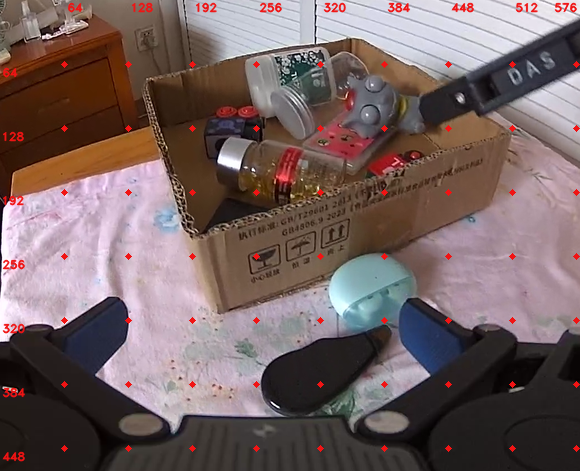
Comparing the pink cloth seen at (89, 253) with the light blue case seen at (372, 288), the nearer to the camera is the light blue case.
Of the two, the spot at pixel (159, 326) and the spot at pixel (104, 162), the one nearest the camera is the spot at pixel (159, 326).
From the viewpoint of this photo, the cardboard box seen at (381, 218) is 0.276 m away.
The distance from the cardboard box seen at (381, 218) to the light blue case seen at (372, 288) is 0.047 m.
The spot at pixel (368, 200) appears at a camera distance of 0.257 m.
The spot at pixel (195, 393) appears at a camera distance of 0.234 m.
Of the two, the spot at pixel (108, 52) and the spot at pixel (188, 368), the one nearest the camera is the spot at pixel (188, 368).
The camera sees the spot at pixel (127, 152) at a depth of 0.413 m.
